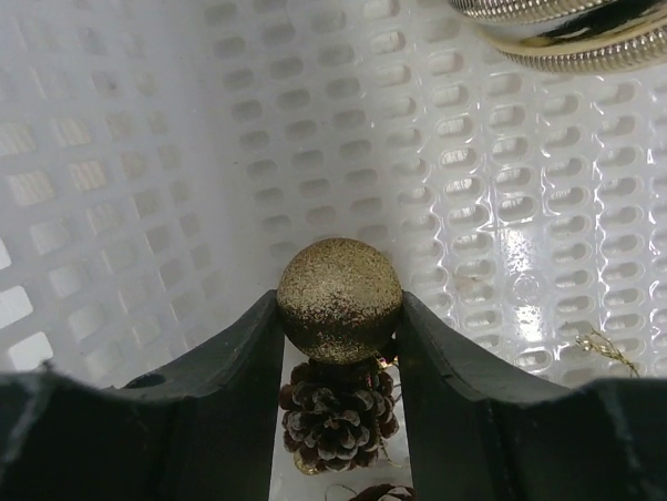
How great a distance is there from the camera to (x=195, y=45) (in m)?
0.131

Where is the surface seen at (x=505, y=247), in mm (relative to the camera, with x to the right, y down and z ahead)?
(56, -1, 139)

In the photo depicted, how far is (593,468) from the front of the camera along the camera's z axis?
3.0 cm

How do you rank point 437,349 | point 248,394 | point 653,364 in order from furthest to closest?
point 653,364
point 437,349
point 248,394

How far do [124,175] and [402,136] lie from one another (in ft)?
0.308

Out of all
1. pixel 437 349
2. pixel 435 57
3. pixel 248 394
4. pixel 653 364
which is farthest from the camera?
pixel 653 364

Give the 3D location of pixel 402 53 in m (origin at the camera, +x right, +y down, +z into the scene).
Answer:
(0.020, -0.057, 0.125)

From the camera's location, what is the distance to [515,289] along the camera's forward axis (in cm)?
14.4

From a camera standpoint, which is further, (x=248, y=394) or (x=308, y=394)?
(x=308, y=394)

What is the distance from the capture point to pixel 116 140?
14.4 centimetres

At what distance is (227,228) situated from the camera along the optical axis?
149 mm

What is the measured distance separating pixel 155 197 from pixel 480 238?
11.0 cm

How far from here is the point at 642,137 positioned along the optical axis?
125mm

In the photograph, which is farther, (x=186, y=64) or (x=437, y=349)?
(x=186, y=64)

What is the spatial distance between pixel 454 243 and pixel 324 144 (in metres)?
0.053

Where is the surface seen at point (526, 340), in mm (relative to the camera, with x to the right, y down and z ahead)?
(67, 31, 149)

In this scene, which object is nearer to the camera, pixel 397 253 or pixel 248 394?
pixel 248 394

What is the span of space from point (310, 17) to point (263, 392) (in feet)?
0.342

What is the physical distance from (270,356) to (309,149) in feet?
0.232

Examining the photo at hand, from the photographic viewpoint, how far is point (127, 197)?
0.150 m

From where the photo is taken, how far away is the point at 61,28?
0.135m

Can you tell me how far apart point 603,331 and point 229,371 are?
12.8cm

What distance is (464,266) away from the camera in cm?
14.3
